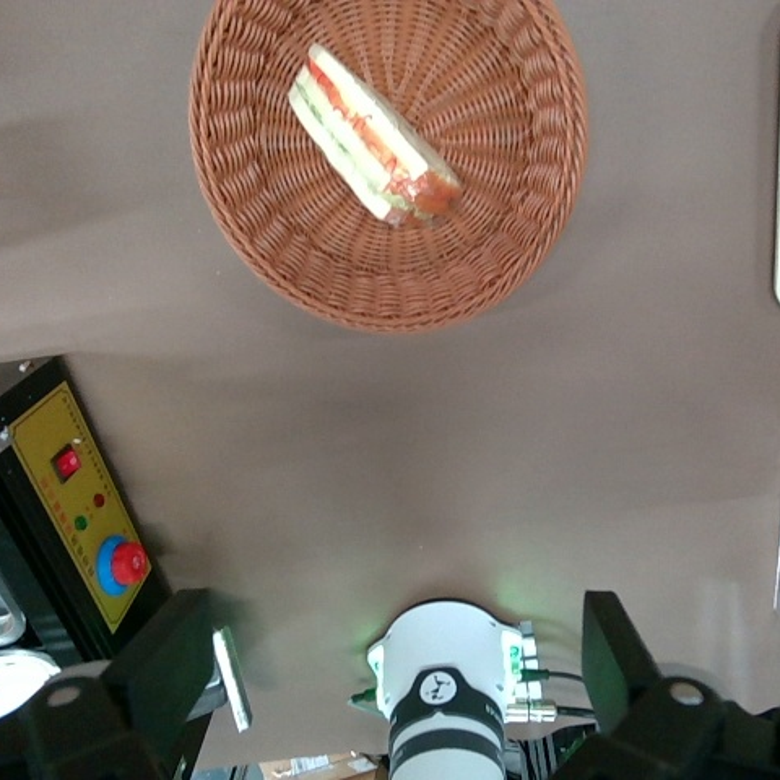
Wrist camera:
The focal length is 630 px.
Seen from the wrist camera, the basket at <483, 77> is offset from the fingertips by 4.0 centimeters to the right.
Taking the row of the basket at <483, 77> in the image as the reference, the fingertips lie below it.
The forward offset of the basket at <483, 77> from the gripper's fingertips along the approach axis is 36.0 centimeters.
